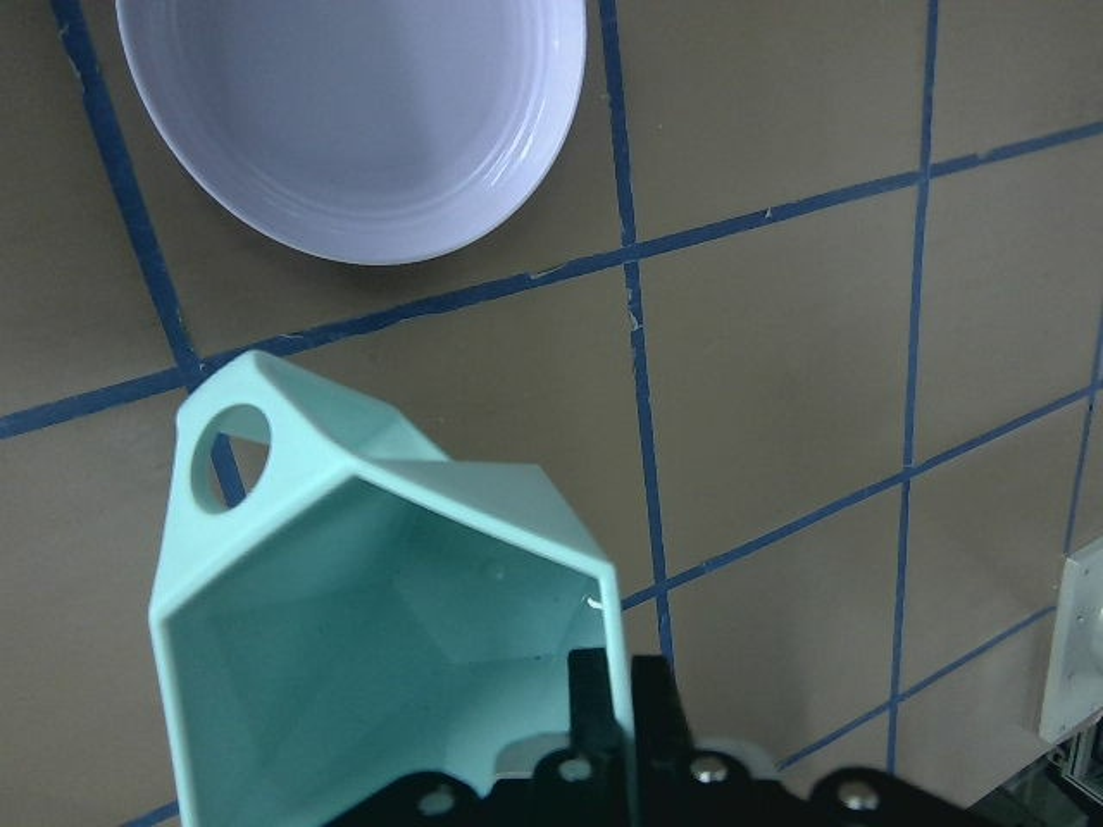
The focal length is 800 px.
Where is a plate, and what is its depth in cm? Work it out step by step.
Position in the image: (369, 130)
Opposite edges: (159, 132), (567, 132)
Size in the image = 567 - 159 = 408 px
Physical size ≈ 18.1 cm
Depth = focal length * physical size / size in the image = 800 * 18.1 / 408 = 35.5 cm
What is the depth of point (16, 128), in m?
0.312
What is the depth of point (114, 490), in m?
0.373
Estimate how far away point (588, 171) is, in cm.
43.3
